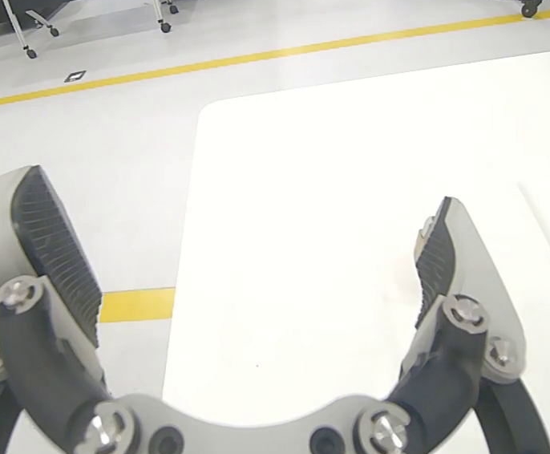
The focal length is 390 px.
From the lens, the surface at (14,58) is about 265.0 centimeters away.
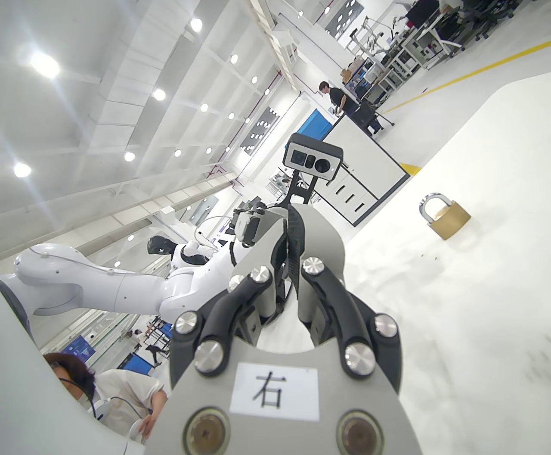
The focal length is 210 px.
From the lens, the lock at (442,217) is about 25.9 centimeters away.
